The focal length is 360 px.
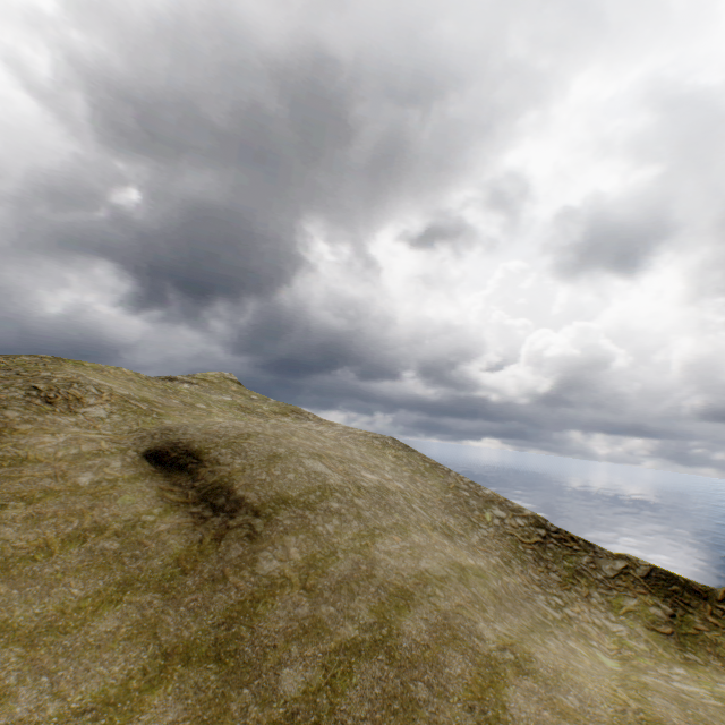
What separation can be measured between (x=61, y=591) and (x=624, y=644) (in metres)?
25.7

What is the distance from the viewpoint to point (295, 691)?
28.0 feet

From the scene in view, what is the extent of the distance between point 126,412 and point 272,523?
1594cm

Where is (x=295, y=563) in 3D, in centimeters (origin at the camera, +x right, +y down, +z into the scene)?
(-233, 695, 1253)

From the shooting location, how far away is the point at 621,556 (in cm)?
2642

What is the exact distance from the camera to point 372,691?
28.6ft

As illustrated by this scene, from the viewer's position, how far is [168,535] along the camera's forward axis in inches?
511

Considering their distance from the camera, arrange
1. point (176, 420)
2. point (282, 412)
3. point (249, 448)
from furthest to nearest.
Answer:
1. point (282, 412)
2. point (176, 420)
3. point (249, 448)

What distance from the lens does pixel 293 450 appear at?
20.5 meters

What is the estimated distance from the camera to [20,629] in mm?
8703

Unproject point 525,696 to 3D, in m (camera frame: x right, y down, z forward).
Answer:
(4.20, 8.63, 9.38)

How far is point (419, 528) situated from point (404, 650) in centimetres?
943

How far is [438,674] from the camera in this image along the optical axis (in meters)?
9.50

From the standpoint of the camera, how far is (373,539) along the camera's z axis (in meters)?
15.2

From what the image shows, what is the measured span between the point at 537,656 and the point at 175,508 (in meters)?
13.9

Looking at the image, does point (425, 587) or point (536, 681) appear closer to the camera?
point (536, 681)

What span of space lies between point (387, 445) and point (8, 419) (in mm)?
27583

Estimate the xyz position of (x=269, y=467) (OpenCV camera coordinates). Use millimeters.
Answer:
(-4572, 5126, 17734)

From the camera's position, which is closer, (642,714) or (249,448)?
(642,714)

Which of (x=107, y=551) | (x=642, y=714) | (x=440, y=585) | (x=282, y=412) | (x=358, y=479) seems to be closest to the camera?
(x=642, y=714)

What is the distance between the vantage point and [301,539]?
45.4ft

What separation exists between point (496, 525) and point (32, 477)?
28.1 meters

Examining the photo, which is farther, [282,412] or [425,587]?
[282,412]
